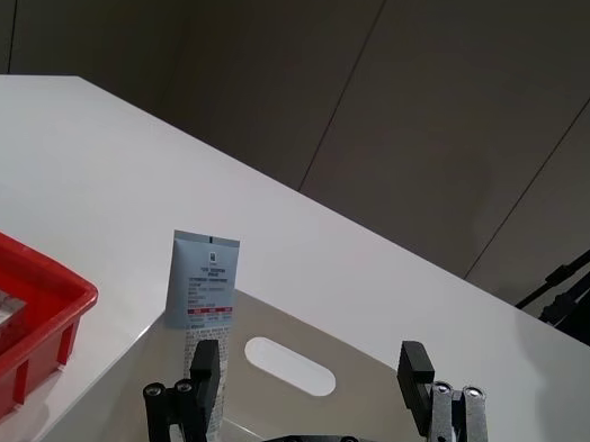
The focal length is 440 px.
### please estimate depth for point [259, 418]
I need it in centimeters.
I'd estimate 39.0 cm.

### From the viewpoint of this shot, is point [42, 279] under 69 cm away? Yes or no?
Yes.

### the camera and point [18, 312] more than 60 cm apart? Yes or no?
No.

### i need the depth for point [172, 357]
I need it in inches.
That's 11.4 in.

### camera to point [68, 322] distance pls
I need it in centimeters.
Point [68, 322] sits about 31.6 cm away.

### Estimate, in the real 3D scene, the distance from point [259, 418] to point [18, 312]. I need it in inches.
I'd say 8.7 in.

